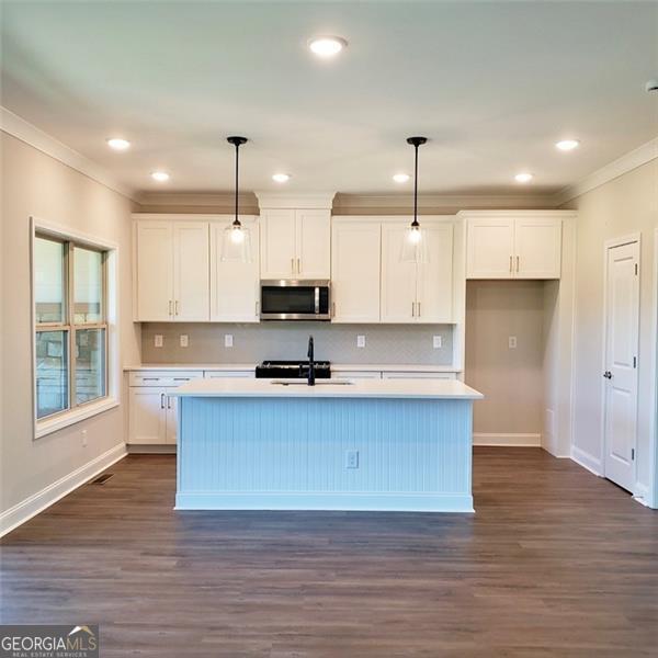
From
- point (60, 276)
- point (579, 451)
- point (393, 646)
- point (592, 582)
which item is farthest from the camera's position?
point (579, 451)

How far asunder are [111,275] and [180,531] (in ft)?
9.03

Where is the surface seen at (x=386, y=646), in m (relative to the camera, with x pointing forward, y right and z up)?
(2.27, 0.25, -1.39)

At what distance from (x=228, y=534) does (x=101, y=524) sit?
0.92m

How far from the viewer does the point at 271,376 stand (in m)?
5.32

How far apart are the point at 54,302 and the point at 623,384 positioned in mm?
4715

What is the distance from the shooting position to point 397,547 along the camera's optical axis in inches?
128

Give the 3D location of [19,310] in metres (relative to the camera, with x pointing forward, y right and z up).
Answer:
(3.50, -2.09, 0.12)

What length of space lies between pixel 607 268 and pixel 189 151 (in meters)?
3.71

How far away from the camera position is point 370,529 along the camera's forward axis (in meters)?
3.52

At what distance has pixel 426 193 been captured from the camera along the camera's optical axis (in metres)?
5.60

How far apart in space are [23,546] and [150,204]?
379cm

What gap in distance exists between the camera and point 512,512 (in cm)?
382

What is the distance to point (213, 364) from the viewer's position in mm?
5836

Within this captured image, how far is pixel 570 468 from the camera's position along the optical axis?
16.2 ft

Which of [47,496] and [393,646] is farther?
[47,496]

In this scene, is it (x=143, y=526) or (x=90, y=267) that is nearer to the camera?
(x=143, y=526)

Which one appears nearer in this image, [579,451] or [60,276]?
[60,276]

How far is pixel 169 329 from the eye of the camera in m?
5.86

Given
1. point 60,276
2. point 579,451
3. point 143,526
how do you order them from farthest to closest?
point 579,451, point 60,276, point 143,526

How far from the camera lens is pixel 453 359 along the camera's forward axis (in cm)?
578

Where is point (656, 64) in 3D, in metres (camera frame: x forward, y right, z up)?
(2.62, 1.66, 1.34)

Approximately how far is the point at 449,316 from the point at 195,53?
379 centimetres
